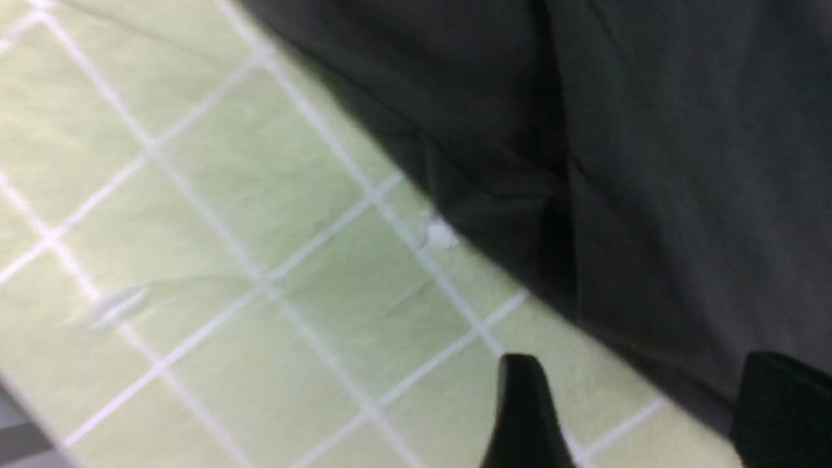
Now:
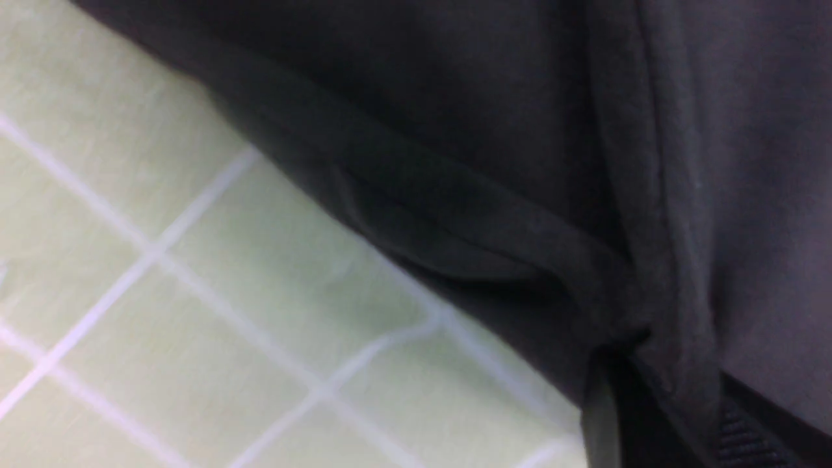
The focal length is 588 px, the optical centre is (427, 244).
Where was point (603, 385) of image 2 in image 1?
on the gripper
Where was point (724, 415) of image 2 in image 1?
on the gripper
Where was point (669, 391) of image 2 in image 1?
on the gripper
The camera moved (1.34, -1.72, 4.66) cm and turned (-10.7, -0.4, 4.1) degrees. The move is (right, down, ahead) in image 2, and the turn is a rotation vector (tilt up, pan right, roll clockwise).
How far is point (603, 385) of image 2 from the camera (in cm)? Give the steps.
In image 1: it moves with the camera, so can't triangulate
Depth ≈ 9.9 cm
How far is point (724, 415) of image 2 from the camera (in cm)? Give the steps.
In image 1: it moves with the camera, so can't triangulate
Depth ≈ 8.9 cm
